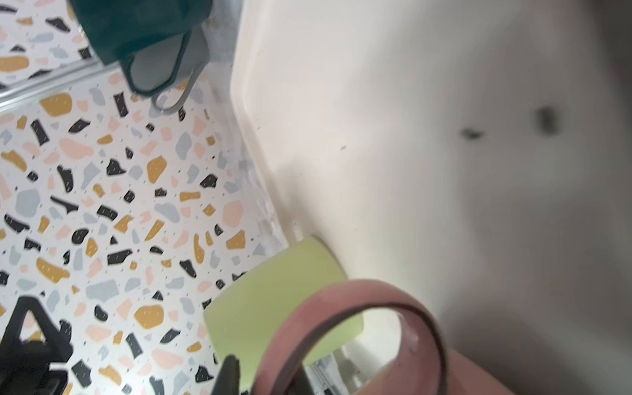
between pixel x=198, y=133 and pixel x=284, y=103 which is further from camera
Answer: pixel x=198, y=133
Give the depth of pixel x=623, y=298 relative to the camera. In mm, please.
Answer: approx. 75mm
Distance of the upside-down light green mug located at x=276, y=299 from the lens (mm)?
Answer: approx. 221mm
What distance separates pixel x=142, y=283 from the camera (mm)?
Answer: approx. 674mm
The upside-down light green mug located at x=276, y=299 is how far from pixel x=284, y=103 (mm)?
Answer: approx. 127mm
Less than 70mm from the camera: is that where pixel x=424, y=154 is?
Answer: no
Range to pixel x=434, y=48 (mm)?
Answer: approx. 88mm
